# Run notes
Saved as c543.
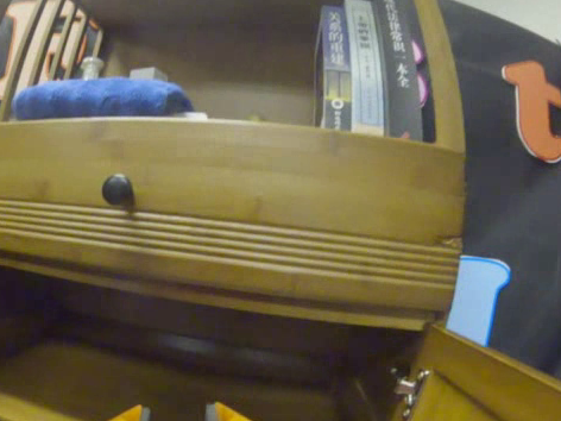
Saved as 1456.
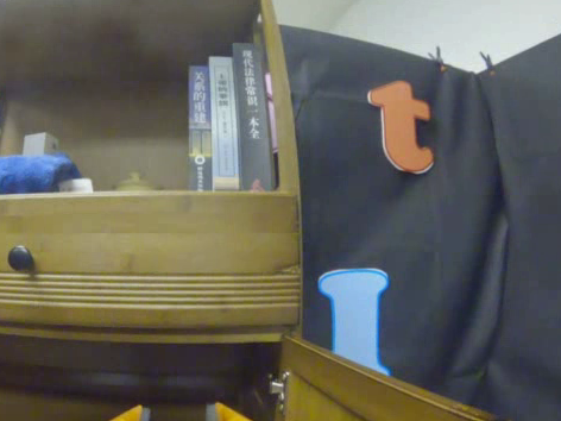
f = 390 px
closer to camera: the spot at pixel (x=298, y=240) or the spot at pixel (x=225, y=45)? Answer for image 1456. The spot at pixel (x=298, y=240)
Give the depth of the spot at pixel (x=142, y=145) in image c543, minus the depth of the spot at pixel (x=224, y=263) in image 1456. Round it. -0.05m
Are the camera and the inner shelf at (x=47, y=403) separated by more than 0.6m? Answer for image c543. No
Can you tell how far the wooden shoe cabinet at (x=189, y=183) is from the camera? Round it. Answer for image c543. 0.28m
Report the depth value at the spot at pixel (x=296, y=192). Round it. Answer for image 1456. 0.37m
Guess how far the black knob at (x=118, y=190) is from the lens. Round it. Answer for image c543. 0.26m
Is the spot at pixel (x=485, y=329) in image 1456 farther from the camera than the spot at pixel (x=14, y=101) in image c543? Yes
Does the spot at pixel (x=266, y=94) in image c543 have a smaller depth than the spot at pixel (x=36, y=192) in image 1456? No
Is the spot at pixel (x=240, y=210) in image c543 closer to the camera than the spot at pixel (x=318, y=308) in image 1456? Yes
